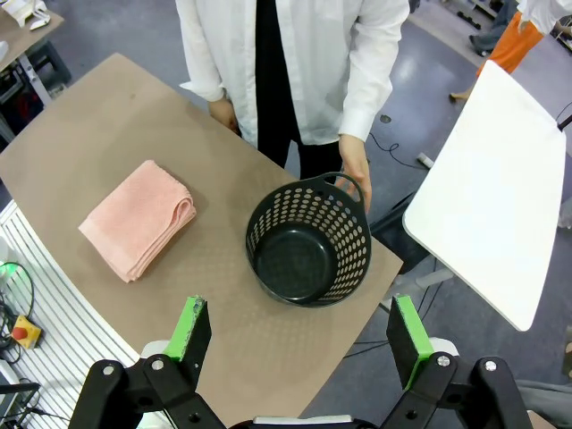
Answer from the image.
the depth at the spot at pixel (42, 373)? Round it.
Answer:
69 centimeters.
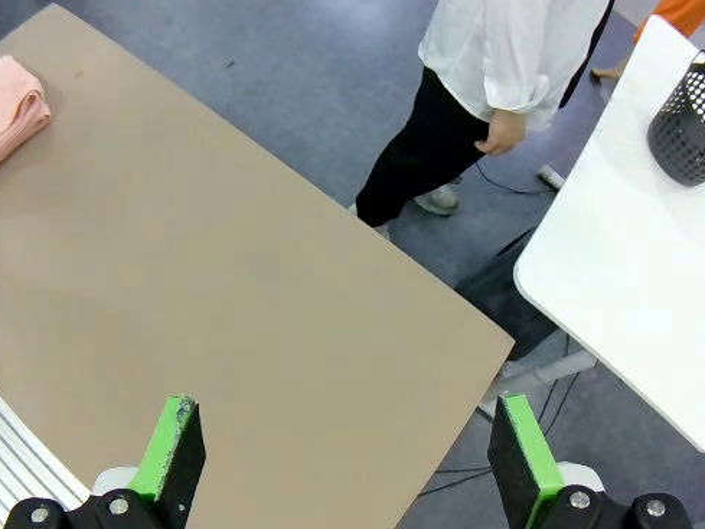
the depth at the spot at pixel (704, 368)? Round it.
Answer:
90 centimeters.
